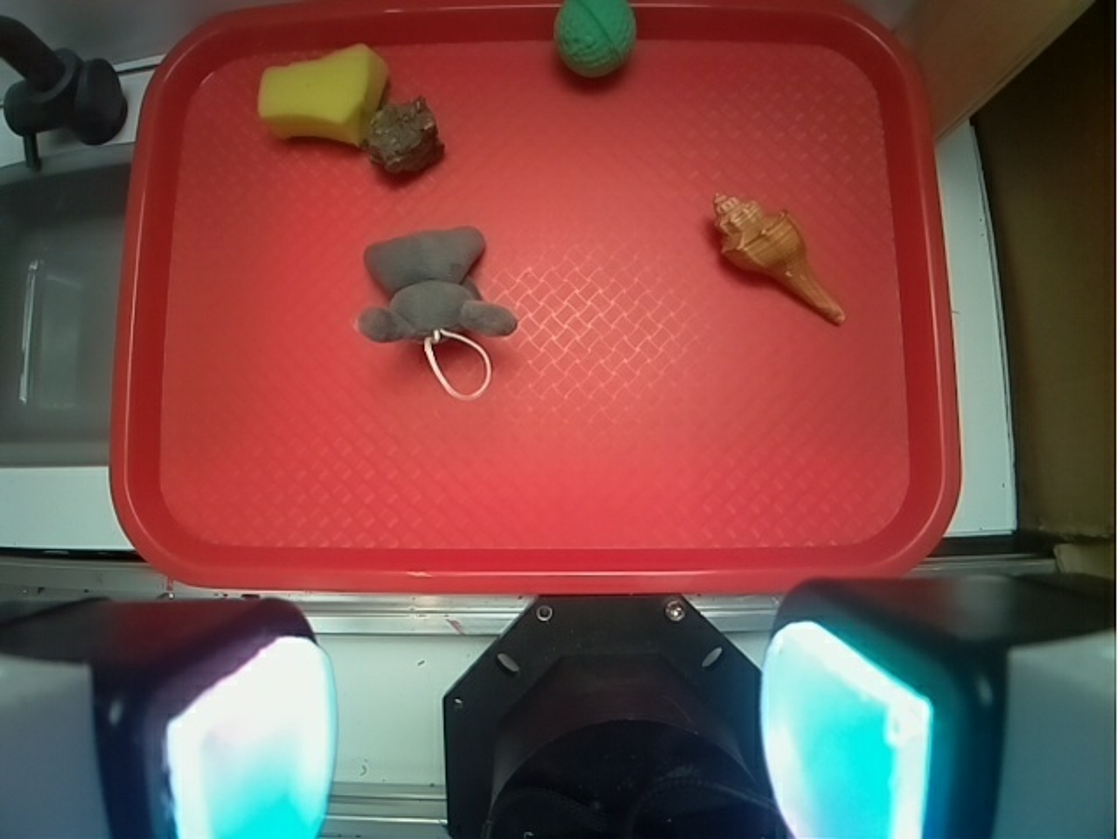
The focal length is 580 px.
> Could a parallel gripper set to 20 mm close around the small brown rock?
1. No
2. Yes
1
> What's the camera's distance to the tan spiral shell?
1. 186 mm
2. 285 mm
2
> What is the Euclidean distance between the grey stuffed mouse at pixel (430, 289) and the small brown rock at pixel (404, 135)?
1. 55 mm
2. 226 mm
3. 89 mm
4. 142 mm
3
